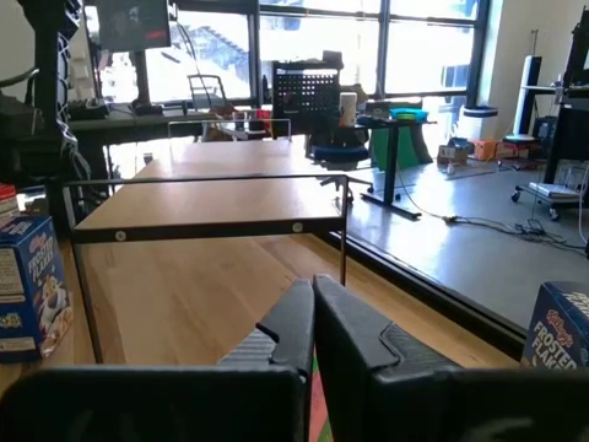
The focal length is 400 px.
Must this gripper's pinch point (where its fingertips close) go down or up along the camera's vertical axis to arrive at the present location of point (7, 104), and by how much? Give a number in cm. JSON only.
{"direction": "up", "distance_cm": 16.0}

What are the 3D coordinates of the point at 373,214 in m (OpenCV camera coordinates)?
(0.648, -0.056, 3.325)

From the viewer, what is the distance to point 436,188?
3.943 m

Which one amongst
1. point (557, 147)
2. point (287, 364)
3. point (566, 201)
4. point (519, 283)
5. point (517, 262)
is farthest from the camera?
point (557, 147)

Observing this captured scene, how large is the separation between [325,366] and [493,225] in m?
3.283

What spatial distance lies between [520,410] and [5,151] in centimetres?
61.7

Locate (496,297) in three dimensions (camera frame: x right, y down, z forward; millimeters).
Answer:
(1041, 396, 2098)

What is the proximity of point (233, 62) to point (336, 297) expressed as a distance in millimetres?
3859

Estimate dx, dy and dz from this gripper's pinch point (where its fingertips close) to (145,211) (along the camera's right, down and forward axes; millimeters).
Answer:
(-124, -26, 202)

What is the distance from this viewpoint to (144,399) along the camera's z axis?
3.5cm

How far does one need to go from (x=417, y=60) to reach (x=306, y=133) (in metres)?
2.611

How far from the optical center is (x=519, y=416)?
0.037 meters

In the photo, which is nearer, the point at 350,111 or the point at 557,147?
the point at 350,111

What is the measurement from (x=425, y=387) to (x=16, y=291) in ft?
1.271

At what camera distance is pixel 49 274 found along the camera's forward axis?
372 millimetres

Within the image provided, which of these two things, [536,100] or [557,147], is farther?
[536,100]

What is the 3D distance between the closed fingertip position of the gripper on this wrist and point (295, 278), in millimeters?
415

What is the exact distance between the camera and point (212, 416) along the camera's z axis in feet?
0.119

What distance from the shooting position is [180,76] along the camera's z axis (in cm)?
345.2

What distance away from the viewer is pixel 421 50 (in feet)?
14.529

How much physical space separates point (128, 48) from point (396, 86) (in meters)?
3.661

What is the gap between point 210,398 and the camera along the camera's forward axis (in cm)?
3.5

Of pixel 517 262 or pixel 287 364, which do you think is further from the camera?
pixel 517 262

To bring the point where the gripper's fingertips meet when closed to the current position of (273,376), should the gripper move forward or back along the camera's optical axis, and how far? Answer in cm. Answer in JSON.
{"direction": "back", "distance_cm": 7.3}

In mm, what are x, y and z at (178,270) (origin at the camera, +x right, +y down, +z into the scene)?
(-159, 68, 539)

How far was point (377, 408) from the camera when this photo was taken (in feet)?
0.190

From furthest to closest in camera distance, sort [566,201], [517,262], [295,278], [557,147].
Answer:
[557,147], [566,201], [517,262], [295,278]
